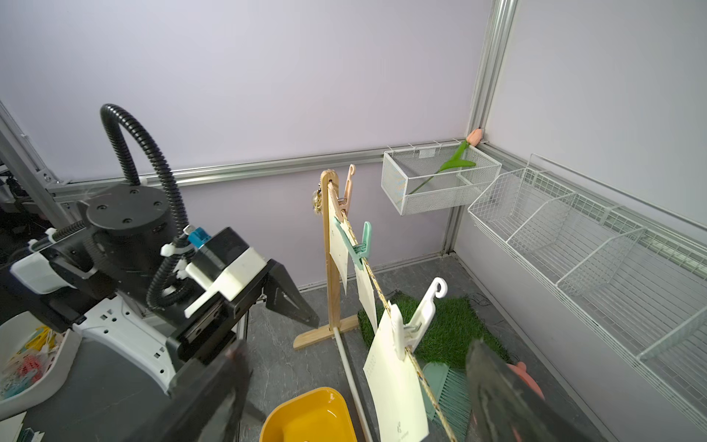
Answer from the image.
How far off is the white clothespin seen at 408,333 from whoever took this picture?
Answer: ~0.203 meters.
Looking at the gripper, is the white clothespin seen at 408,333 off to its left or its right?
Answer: Right.
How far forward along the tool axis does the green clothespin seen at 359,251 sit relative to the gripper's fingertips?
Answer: ~0.171 meters.
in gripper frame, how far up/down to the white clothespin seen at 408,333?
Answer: 0.084 meters down.
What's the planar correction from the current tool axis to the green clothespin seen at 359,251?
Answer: 0.003 meters to the right, 0.071 meters down.
